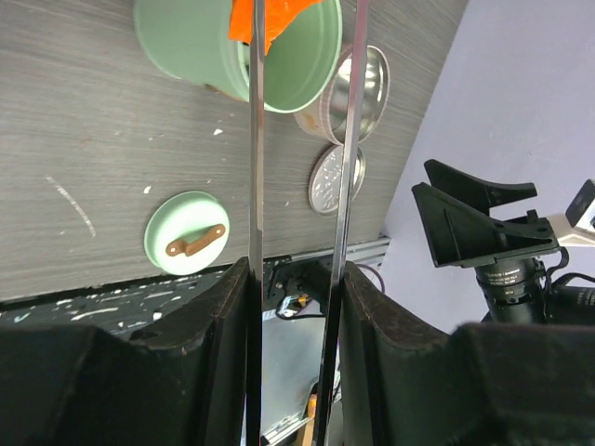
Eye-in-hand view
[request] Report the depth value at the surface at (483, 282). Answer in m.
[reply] 0.383 m
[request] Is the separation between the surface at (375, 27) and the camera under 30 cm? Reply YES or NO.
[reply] NO
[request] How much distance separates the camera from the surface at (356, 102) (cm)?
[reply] 11.6 cm
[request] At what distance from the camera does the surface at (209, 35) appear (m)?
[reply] 0.252 m
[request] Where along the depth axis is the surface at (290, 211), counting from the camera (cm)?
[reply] 60.0 cm
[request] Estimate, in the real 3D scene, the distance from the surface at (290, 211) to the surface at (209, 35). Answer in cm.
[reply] 36.8 cm
